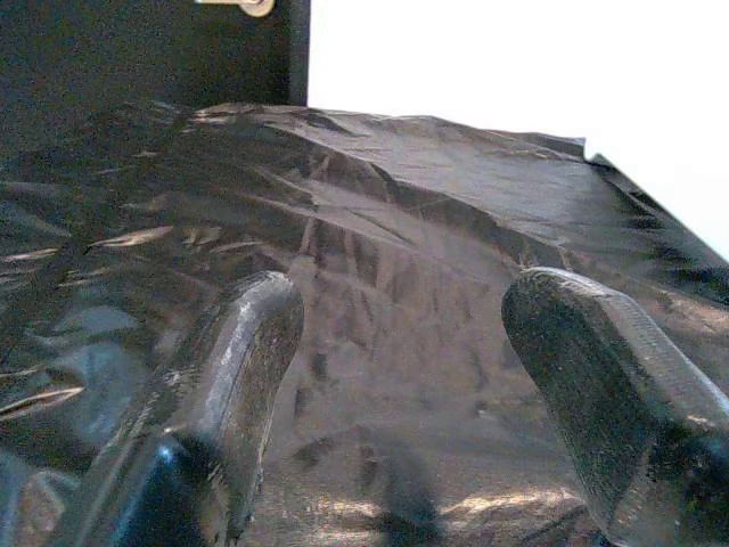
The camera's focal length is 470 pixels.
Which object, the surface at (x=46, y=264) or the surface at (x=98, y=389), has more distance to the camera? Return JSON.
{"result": "surface at (x=46, y=264)"}
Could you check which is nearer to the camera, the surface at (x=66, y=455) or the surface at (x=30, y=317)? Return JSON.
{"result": "surface at (x=66, y=455)"}
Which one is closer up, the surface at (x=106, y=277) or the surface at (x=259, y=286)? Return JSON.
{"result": "surface at (x=259, y=286)"}
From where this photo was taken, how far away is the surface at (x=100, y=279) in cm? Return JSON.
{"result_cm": 25.3}
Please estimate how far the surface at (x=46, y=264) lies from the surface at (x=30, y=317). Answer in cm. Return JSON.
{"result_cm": 5.2}
